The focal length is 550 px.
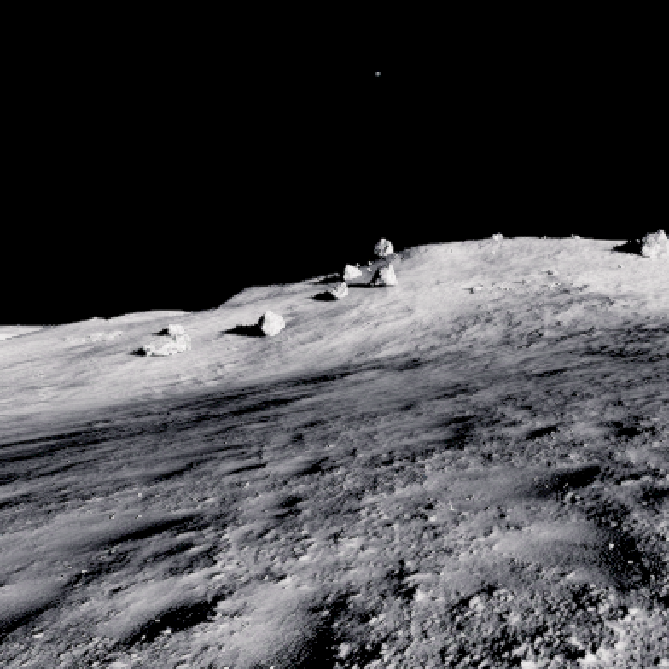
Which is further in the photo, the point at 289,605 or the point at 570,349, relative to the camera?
the point at 570,349

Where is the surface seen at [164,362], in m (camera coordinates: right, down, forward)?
(-13.38, 2.40, 42.29)

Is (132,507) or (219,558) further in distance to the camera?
(132,507)

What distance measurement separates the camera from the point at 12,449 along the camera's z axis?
1321 centimetres

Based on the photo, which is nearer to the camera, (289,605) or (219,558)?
(289,605)

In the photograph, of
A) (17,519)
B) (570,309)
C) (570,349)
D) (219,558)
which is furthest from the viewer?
(570,309)

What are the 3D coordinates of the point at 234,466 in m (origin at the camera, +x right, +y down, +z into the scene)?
(-1.44, 1.92, 7.64)

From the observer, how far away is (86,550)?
185 inches

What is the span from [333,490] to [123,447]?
6.77 m

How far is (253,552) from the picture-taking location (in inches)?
169

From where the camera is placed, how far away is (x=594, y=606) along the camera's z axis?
3077 millimetres

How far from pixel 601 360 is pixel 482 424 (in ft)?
32.4

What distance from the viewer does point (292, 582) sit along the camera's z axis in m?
3.70

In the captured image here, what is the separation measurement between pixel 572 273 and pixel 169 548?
209ft

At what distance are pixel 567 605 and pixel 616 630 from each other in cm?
32

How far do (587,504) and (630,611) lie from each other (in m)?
1.72

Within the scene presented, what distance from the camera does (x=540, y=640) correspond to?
9.21 ft

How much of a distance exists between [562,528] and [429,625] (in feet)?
5.53

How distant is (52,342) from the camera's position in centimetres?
5294

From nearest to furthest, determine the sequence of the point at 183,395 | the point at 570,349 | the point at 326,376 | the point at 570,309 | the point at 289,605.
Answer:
the point at 289,605
the point at 570,349
the point at 326,376
the point at 183,395
the point at 570,309

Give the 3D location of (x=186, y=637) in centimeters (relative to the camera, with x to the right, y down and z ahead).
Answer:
(-89, 182, 311)

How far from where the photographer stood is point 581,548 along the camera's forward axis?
150 inches

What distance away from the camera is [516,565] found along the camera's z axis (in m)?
3.66
